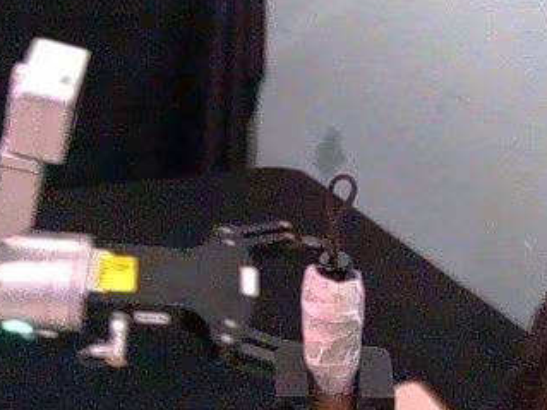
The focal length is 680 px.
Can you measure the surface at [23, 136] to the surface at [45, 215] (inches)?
~20.5 inches
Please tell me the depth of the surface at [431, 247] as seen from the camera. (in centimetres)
~72.9 centimetres
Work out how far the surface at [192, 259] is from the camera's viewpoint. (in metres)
~0.412 metres
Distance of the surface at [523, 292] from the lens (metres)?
~0.620 metres
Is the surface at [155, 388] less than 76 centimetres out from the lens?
Yes
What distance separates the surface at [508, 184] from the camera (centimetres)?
~61.7 centimetres
